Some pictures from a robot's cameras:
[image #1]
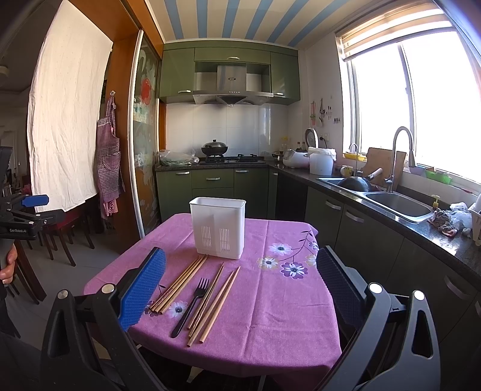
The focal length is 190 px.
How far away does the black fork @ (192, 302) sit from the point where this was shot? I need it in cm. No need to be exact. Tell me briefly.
34 centimeters from the camera.
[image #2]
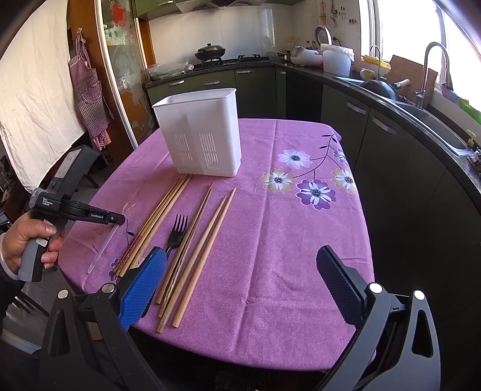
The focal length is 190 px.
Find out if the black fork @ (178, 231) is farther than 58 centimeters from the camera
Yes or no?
no
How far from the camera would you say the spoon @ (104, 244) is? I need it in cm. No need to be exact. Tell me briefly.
Close to 27 centimeters.
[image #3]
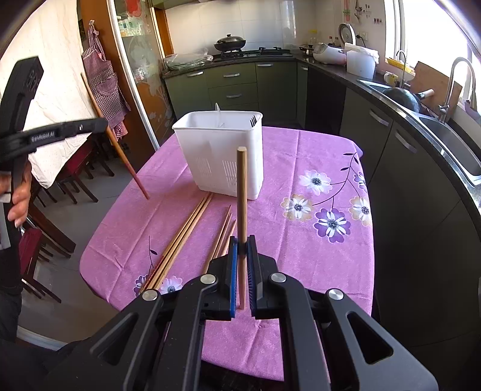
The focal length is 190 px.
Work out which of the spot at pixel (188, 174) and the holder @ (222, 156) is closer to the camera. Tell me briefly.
Pretty sure it's the holder @ (222, 156).
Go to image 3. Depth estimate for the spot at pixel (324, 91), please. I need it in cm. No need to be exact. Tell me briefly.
The spot at pixel (324, 91) sits about 101 centimeters away.
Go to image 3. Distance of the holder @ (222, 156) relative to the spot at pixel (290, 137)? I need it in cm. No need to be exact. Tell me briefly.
Looks like 29 centimeters.
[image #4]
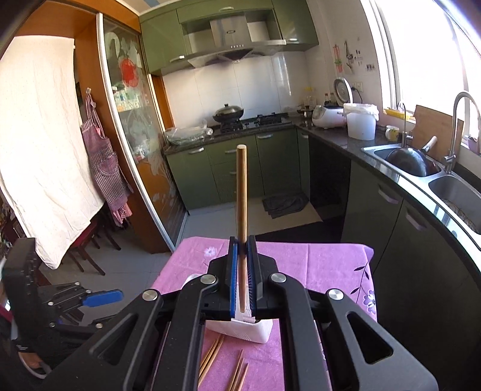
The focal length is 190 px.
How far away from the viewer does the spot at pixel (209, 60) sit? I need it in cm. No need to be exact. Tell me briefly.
The spot at pixel (209, 60) sits about 151 centimeters away.
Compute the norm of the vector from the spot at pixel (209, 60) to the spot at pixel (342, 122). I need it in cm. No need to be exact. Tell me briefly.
Approximately 142 centimeters.
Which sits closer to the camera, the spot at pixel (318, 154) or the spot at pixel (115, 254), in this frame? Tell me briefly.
I'd say the spot at pixel (318, 154).
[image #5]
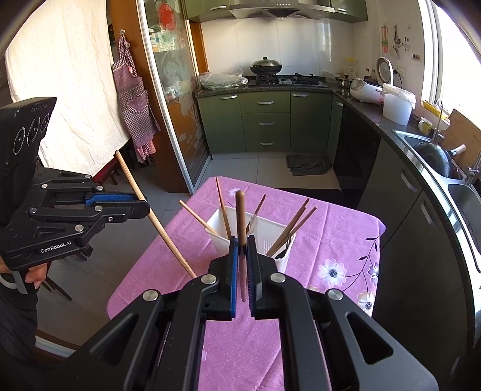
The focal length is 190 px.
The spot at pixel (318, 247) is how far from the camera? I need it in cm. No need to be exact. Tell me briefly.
Looks like 42 centimeters.
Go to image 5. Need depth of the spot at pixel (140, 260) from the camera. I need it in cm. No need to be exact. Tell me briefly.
Depth: 45 centimeters.
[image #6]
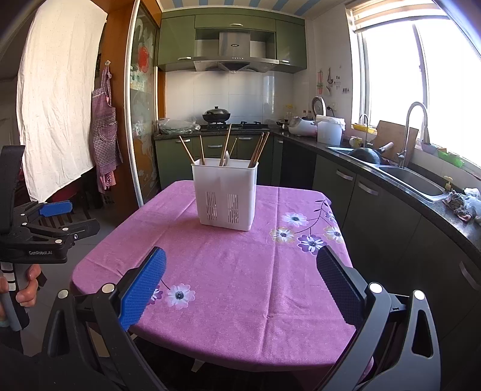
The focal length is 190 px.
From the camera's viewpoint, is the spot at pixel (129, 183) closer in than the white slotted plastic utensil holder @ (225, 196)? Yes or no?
no
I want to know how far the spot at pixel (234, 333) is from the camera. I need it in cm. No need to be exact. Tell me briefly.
21 centimeters from the camera.
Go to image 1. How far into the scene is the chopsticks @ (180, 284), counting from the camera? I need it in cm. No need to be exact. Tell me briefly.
Looks like 39 centimeters.
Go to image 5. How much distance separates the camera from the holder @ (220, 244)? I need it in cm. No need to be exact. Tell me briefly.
Estimated at 30 centimeters.
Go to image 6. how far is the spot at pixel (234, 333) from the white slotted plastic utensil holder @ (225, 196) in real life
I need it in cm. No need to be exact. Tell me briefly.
That's roughly 28 centimeters.
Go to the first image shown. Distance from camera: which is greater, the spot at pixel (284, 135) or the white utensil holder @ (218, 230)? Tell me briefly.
My answer is the spot at pixel (284, 135).
